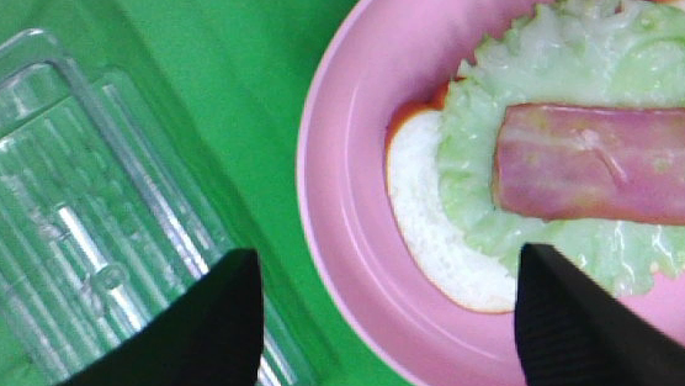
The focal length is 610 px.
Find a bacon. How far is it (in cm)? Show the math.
Location: (641, 165)
Opposite edges: (636, 221), (641, 110)
Apparent size = √((641 − 636)² + (221 − 110)²) = 111 px
Real size ≈ 4.2 cm
Depth = focal length × real size / apparent size = 610 × 4.2 / 111 = 23.1 cm
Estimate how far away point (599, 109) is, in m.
0.223
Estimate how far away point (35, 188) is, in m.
0.281
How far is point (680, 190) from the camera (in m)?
0.226
